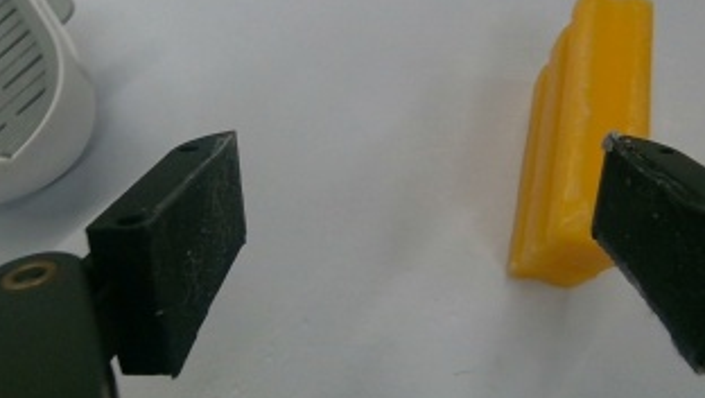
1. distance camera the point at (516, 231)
21.2 centimeters
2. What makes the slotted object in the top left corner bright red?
The slotted object in the top left corner isn't red; it is white or light grey.
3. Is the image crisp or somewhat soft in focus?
Somewhat soft and slightly blurry
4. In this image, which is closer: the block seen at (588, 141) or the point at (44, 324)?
the point at (44, 324)
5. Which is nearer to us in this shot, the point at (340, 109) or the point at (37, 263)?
the point at (37, 263)
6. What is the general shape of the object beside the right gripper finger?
An elongated block with stepped sides
